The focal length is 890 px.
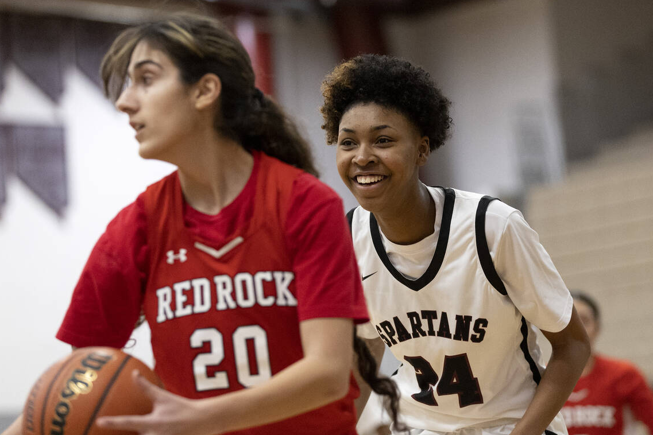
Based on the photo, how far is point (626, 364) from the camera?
4803 millimetres

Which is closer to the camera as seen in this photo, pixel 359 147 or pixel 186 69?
pixel 186 69

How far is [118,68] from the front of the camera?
2231 millimetres

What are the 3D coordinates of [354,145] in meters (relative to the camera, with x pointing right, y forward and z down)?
(0.08, 2.70, -0.22)

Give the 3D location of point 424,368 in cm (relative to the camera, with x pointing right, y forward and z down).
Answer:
(31, 282, 48)

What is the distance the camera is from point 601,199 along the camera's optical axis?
1086cm

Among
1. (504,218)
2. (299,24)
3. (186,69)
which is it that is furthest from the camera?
(299,24)

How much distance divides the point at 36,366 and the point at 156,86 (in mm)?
8526

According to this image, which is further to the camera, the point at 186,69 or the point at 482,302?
the point at 482,302

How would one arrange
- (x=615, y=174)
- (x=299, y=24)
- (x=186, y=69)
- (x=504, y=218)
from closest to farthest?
(x=186, y=69)
(x=504, y=218)
(x=615, y=174)
(x=299, y=24)

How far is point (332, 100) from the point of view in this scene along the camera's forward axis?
112 inches

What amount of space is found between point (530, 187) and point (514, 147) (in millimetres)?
1568

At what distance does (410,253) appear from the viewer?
9.04 feet

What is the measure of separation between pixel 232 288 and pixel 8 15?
9.93m

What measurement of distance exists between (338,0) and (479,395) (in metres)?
11.3

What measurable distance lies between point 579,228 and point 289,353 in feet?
30.0

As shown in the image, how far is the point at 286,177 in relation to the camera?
2.18 meters

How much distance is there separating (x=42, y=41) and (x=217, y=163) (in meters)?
9.67

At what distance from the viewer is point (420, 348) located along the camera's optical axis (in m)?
2.78

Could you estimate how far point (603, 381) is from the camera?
15.7ft

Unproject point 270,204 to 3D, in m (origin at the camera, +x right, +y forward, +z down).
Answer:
(-0.13, 2.13, -0.03)

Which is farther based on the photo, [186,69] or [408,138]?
[408,138]

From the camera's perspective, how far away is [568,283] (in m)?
10.0
